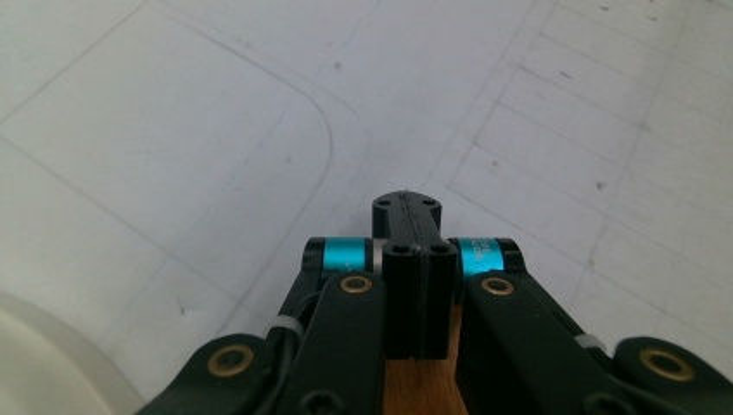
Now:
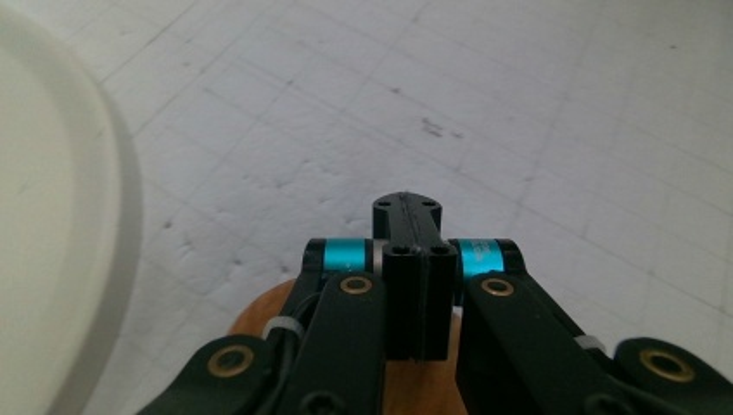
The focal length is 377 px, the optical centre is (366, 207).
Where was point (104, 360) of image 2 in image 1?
out of view
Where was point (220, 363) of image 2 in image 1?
on the gripper
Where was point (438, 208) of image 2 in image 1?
on the gripper
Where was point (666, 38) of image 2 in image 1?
out of view
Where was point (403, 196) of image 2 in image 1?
on the gripper
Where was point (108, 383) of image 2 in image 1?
out of view
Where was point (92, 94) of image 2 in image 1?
out of view
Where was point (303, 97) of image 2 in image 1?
out of view
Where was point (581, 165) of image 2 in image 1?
out of view
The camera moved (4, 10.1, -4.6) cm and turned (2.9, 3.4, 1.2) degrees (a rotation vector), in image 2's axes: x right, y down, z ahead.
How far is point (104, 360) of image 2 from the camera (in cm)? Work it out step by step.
Same point in image 1: out of view, so can't triangulate
Depth: about 9.7 cm
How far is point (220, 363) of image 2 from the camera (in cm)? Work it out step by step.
Same point in image 1: it moves with the camera, so can't triangulate
Depth: about 5.4 cm
